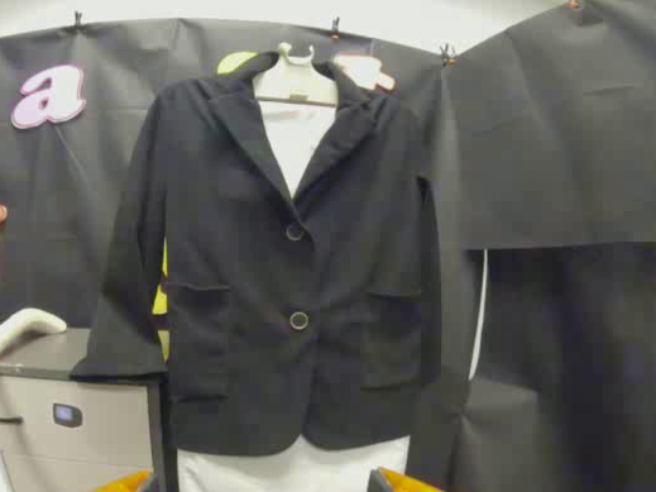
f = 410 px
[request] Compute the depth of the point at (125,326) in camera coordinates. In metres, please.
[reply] 0.507
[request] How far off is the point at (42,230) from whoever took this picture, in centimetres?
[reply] 83.6
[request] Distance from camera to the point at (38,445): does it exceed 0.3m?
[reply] yes
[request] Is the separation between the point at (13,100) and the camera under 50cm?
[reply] no
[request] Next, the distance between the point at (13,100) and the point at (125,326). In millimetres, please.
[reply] 916
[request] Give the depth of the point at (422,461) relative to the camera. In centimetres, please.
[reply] 102.0
